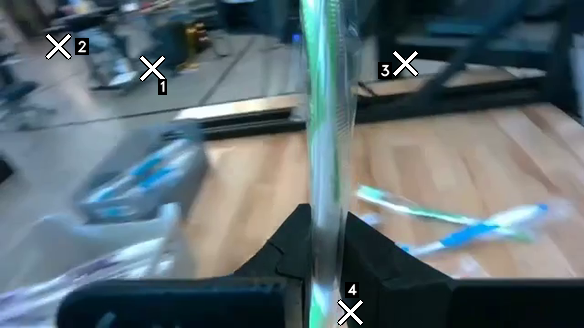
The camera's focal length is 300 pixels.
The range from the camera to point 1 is 399.8 centimeters.
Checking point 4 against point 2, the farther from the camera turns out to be point 2.
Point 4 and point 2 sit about 607.0 centimeters from each other.
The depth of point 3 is 75.0 centimeters.
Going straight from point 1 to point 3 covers 407.4 centimeters.
